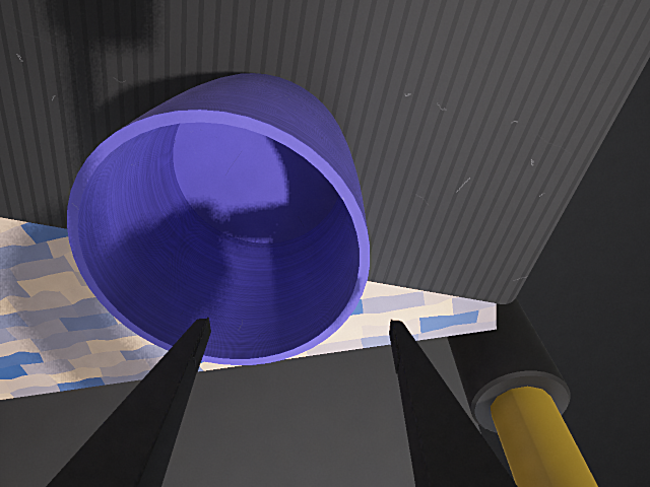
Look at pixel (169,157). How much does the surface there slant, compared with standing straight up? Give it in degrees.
9
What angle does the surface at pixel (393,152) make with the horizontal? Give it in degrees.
0
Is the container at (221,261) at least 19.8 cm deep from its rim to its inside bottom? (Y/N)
N
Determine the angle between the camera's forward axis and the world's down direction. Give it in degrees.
31
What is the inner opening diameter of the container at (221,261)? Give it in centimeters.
12.8
